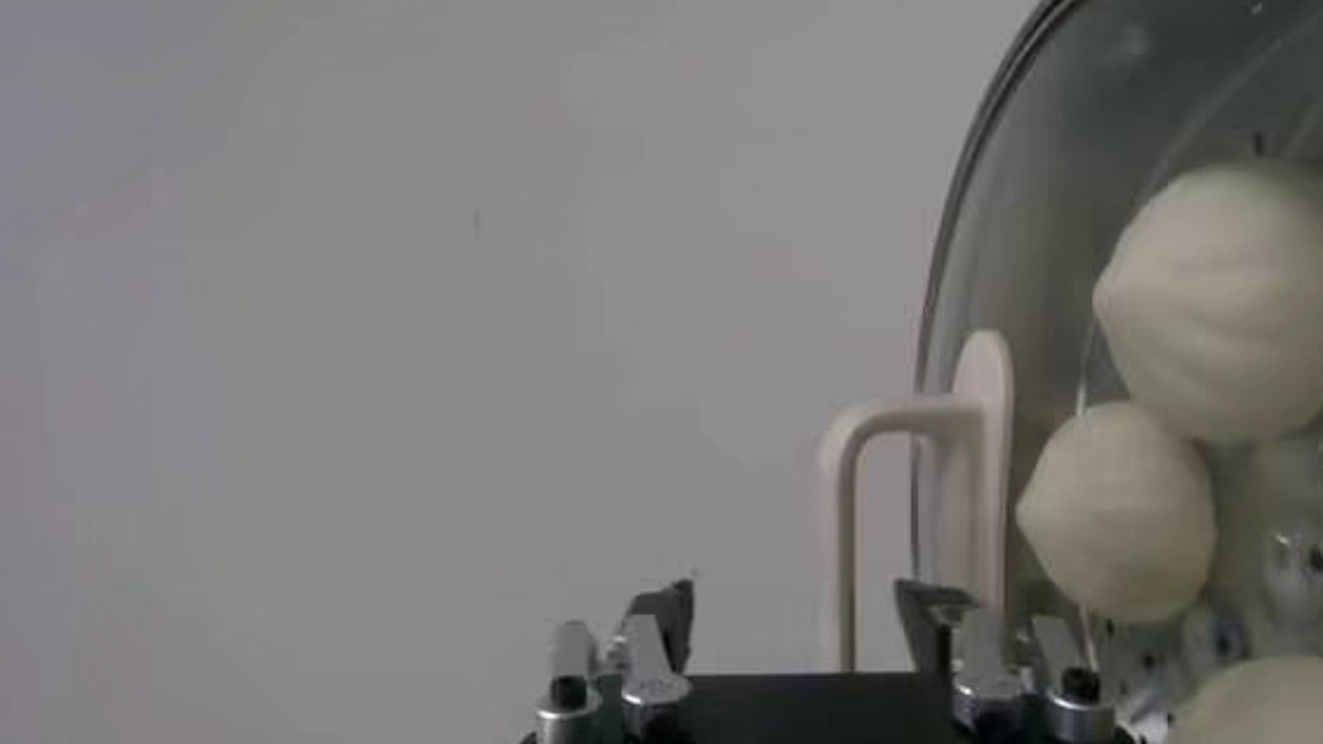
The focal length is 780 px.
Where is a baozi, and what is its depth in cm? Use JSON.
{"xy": [1232, 293], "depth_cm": 19.4}
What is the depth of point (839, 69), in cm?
48.6
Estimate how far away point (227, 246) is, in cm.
49.5
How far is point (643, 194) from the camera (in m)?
0.49
